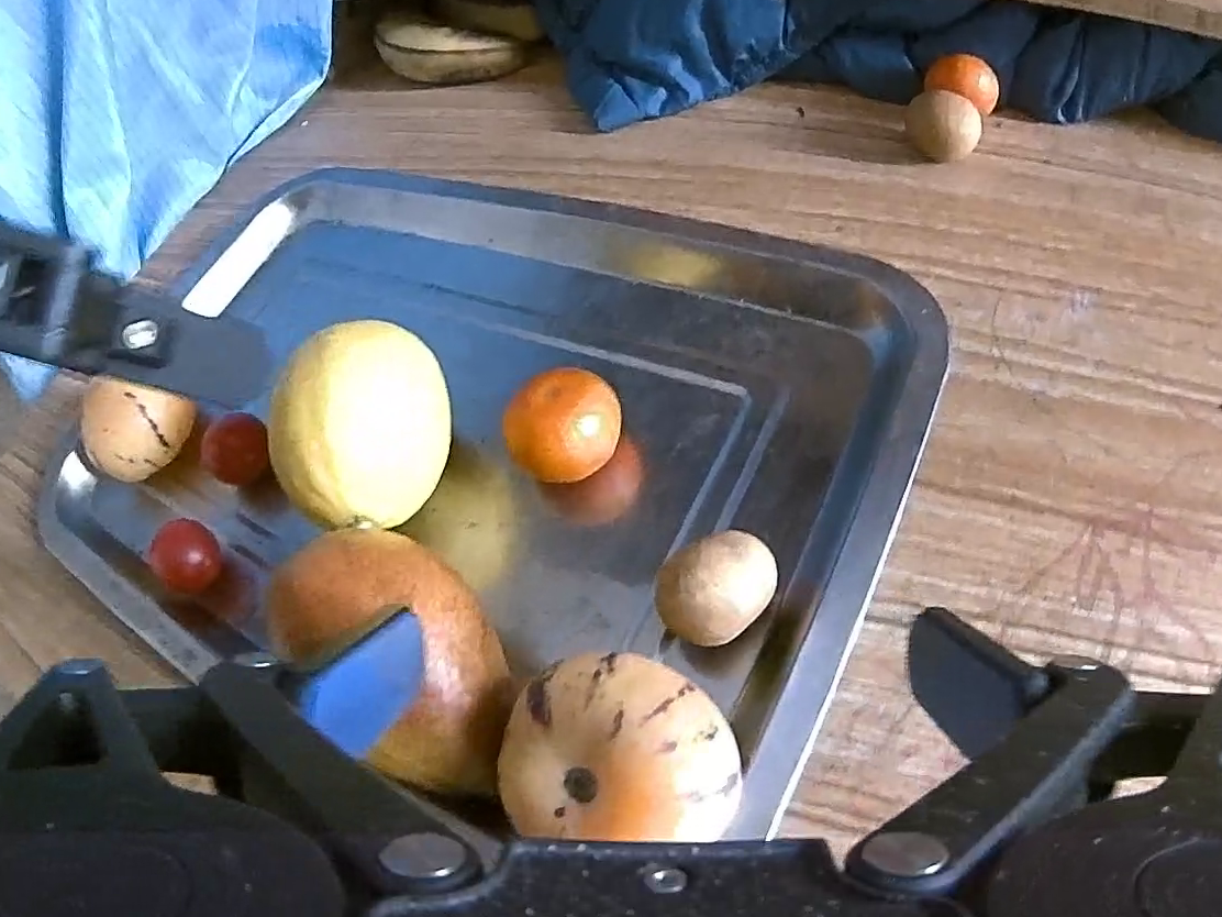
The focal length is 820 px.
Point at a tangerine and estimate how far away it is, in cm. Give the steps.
Location: (560, 423)
Endpoints: (522, 467), (606, 383)
Size in pixels = sqrt((606 - 522)^2 + (467 - 383)^2) = 119 px
True size ≈ 3.3 cm
Distance from the camera = focal length * true size / size in pixels = 820 * 3.3 / 119 = 22.7 cm
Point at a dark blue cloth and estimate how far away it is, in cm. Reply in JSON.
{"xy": [646, 46], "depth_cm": 33.0}
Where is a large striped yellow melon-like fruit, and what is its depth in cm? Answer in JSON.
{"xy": [359, 404], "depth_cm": 20.5}
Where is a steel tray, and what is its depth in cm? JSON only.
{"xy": [780, 374], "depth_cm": 24.6}
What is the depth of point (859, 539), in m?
0.20
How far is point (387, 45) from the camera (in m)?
0.40
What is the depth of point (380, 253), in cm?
31.8
